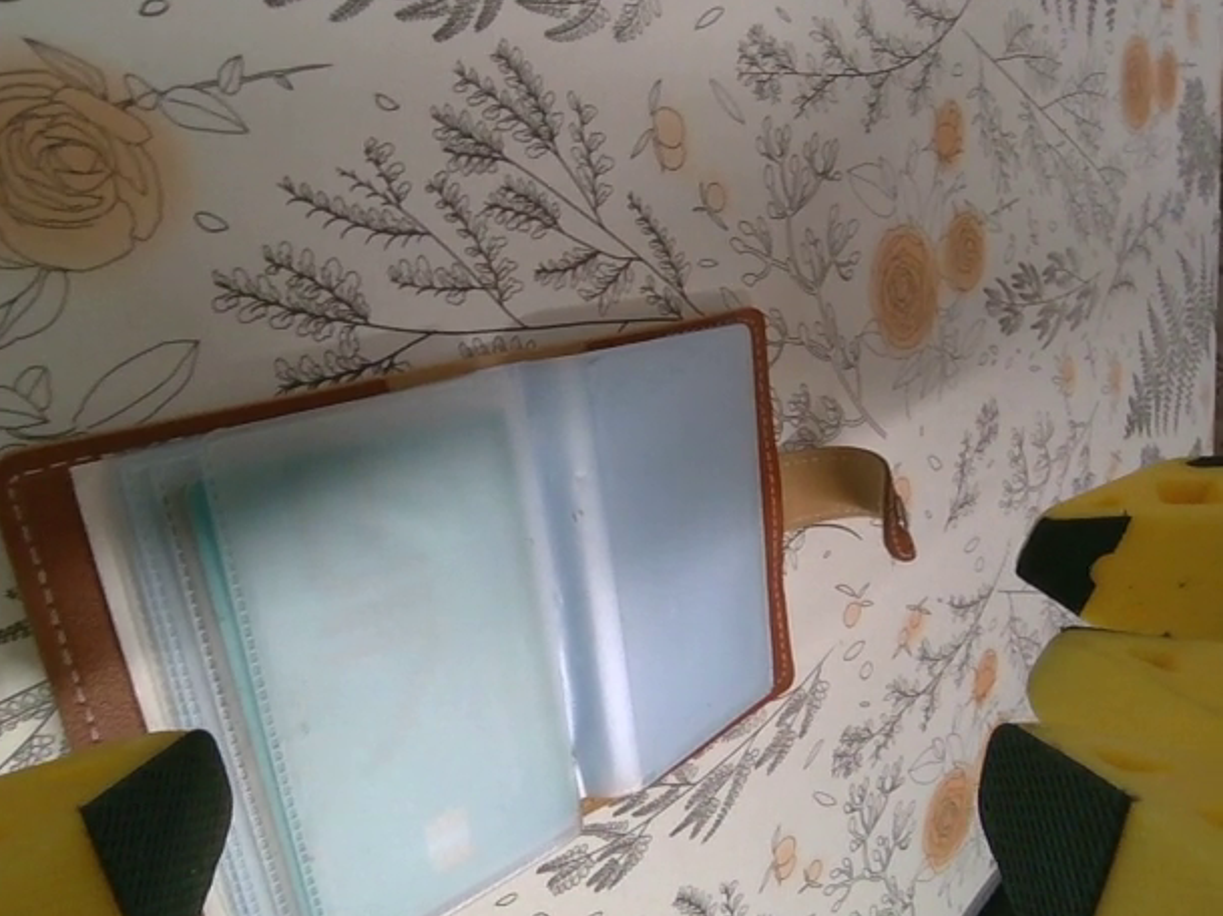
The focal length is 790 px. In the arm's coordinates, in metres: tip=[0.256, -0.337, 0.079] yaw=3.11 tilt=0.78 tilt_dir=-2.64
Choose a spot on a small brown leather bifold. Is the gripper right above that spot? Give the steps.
Small brown leather bifold: pixel (503, 561)
Going straight down, the gripper lands at: (399, 658)
Error right in the picture ~ 0.022 m
Error up in the picture ~ 0.014 m
Picture right, in the arm's axes = (cos(yaw), sin(yaw)) = (cos(3.11), sin(3.11)) = (-1.000, 0.032)
Picture up, in the arm's axes = (-sin(yaw), cos(yaw)) = (-0.032, -1.000)
Move = error right * picture right + error up * picture up = 0.022 * (-1.000, 0.032) + 0.014 * (-0.032, -1.000) = (-0.022, -0.013) m
Goal = tip + move = (0.256, -0.337) + (-0.022, -0.013) = (0.234, -0.350) m
Length of the move = sqrt((-0.022)**2 + (-0.013)**2) = 0.026 m
Lined up (within 0.02 m)? 0.026 >= 0.02, so no
